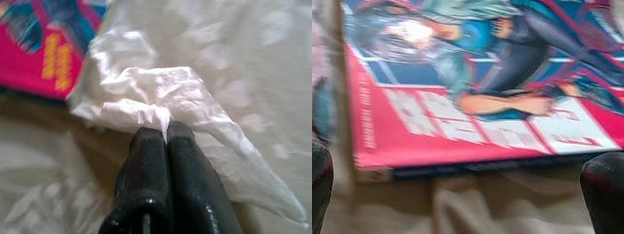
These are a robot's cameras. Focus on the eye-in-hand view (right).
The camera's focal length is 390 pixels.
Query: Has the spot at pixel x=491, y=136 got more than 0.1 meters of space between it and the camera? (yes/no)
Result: yes
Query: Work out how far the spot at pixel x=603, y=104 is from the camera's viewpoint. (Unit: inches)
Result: 10.0 inches from the camera.
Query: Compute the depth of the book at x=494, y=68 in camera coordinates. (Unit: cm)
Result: The book at x=494, y=68 sits about 24.3 centimeters away.
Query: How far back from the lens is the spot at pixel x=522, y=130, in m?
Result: 0.224 meters or so.
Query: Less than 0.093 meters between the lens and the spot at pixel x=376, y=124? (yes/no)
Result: no
